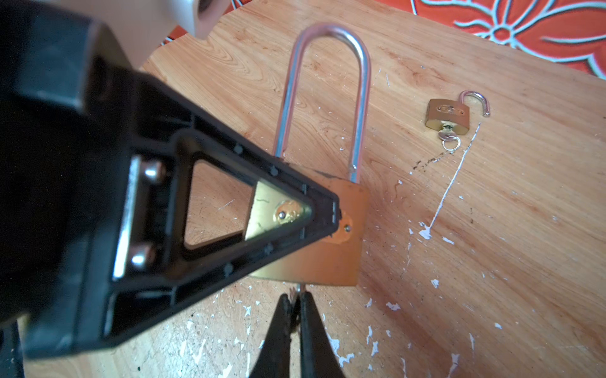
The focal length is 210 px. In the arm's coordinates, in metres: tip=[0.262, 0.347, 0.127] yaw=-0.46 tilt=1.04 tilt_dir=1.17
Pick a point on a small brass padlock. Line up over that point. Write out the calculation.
Small brass padlock: pixel (448, 116)
Going straight down, the gripper lands at: (306, 315)
Error right in the image ≈ 0.189 m
Error up in the image ≈ 0.201 m
Image right, in the arm's axes = (cos(yaw), sin(yaw)) = (cos(-0.46), sin(-0.46)) = (0.896, -0.444)
Image up, in the arm's axes = (-sin(yaw), cos(yaw)) = (0.444, 0.896)
Move = error right · image right + error up · image up = 0.189 · (0.896, -0.444) + 0.201 · (0.444, 0.896) = (0.259, 0.096) m
Goal = tip + move = (0.262, 0.347) + (0.259, 0.096) = (0.521, 0.443) m
Distance to move = √(0.259² + 0.096²) = 0.276 m
Lined up before moving (within 0.02 m)? 0.276 ≥ 0.02, so no
